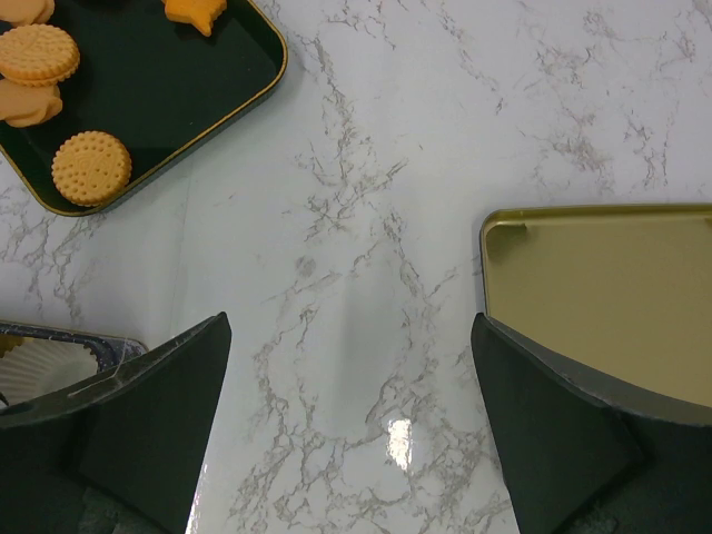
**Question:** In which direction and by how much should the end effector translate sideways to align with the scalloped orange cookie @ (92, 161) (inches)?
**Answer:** 6.3 in to the left

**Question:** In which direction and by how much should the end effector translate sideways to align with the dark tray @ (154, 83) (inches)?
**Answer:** 5.2 in to the left

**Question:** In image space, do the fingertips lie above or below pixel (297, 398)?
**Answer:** Above

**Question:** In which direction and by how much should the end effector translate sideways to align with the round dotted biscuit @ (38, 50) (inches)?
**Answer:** 7.8 in to the left

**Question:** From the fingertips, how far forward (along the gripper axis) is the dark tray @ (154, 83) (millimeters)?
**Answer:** About 205 mm

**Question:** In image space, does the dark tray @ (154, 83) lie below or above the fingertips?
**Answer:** Above

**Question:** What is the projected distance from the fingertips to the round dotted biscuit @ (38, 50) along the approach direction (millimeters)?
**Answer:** About 205 mm

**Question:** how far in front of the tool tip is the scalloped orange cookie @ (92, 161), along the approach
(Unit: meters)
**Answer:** About 0.145 m

